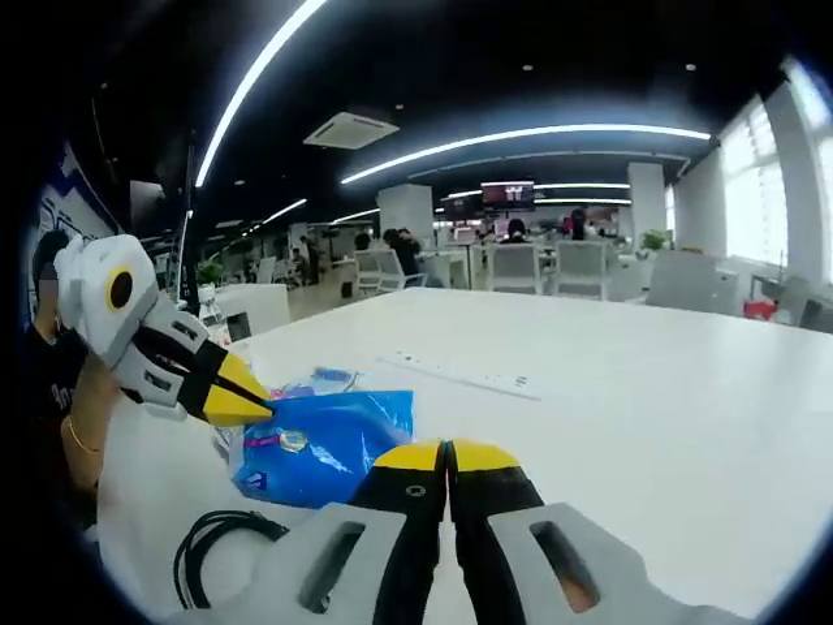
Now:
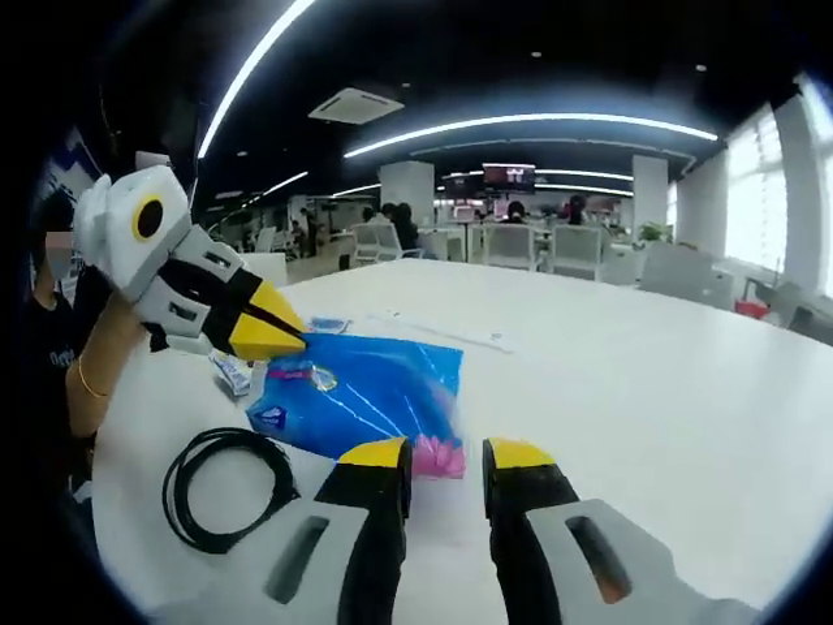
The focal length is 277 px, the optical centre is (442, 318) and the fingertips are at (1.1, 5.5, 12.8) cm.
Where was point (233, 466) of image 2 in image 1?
[238, 549]
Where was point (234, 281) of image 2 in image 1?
[202, 353]
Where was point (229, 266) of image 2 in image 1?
[196, 337]
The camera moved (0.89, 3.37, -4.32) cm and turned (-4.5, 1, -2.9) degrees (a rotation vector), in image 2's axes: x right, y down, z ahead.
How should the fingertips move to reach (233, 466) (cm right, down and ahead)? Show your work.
Same point in image 1: (238, 549)
Lens distortion: too large to triangulate
Depth ≈ 16.4 cm
Right of the camera ≈ -18.4 cm
Down from the camera ≈ 13.1 cm
Offset = (right, down, depth) - fingertips = (-18.4, 13.1, 16.4) - (1.1, 5.5, 12.8) = (-19.5, 7.6, 3.6) cm
Between the fingers? no
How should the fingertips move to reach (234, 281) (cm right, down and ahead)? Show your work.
Same point in image 1: (202, 353)
Lens distortion: too large to triangulate
Depth ≈ 14.0 cm
Right of the camera ≈ -13.4 cm
Down from the camera ≈ -2.3 cm
Offset = (right, down, depth) - fingertips = (-13.4, -2.3, 14.0) - (1.1, 5.5, 12.8) = (-14.5, -7.8, 1.2) cm
Between the fingers? no
